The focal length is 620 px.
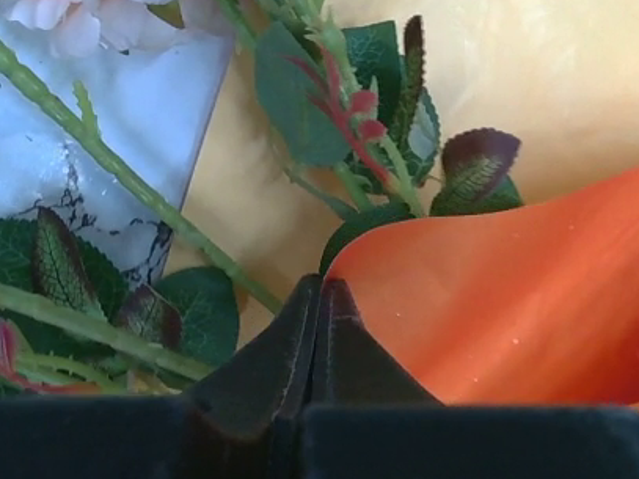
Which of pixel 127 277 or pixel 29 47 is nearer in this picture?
pixel 29 47

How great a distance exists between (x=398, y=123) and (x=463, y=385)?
0.073 meters

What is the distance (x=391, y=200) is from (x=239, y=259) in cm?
6.3

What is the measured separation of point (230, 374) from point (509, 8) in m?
0.153

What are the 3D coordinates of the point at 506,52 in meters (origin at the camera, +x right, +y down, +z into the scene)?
(0.060, -0.060, 0.192)

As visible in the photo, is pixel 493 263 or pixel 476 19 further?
pixel 476 19

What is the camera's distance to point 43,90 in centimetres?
15.9

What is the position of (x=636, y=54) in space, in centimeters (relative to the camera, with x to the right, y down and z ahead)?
(10.9, -6.4, 20.3)

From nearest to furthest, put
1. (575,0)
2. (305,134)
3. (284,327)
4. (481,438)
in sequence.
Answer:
(481,438)
(284,327)
(305,134)
(575,0)

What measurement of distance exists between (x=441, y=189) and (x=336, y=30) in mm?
48

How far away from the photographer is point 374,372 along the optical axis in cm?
8.8

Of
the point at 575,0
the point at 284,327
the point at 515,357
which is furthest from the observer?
the point at 575,0

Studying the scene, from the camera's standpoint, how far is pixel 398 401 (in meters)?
0.079

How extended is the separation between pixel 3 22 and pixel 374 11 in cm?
10.0

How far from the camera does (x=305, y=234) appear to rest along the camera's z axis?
194 millimetres

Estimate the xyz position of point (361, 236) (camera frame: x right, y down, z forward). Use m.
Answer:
(0.010, -0.001, 0.140)

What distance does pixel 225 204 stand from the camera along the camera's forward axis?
18.7cm

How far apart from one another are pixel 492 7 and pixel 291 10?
0.260 feet

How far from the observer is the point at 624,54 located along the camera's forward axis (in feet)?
0.663

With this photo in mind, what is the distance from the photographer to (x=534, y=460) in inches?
1.24

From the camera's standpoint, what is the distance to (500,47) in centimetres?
19.1

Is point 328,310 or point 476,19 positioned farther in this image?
point 476,19

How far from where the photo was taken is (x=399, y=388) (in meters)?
0.083
